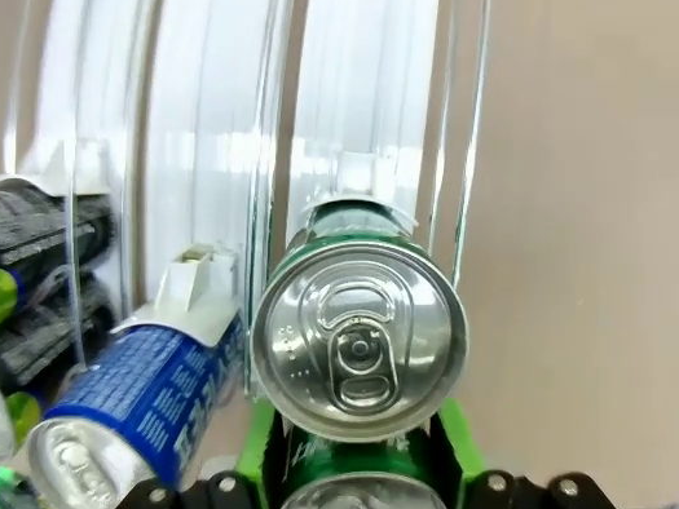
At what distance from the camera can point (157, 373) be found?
15.0cm

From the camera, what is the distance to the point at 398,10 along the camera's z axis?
0.214 metres

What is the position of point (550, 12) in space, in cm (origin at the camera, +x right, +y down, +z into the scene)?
(11.3, -13.6, 21.8)

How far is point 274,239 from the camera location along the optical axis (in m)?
0.238

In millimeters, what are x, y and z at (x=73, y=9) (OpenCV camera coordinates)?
(-151, -138, 209)

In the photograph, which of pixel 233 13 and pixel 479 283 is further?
pixel 479 283

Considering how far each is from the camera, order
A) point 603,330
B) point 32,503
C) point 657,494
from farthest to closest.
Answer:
point 32,503 → point 657,494 → point 603,330

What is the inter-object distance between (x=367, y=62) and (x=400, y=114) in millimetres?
31

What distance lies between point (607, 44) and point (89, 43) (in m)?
0.288

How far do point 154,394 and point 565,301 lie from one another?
8.86 inches

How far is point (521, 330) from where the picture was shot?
0.258 m

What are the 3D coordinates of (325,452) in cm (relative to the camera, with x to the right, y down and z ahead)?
(-0.4, 5.4, 12.0)

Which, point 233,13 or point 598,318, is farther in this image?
point 598,318

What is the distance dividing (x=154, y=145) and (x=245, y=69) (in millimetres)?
61

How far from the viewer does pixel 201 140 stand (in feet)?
0.746

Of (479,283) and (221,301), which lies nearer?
(221,301)

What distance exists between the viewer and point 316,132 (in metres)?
0.227

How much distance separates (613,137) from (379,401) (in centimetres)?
21.8

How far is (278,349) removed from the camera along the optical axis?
4.28 inches

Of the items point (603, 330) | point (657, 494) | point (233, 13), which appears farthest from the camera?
point (657, 494)

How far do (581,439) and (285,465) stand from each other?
241 millimetres

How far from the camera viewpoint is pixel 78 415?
0.115 m

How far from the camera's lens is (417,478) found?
0.369 ft
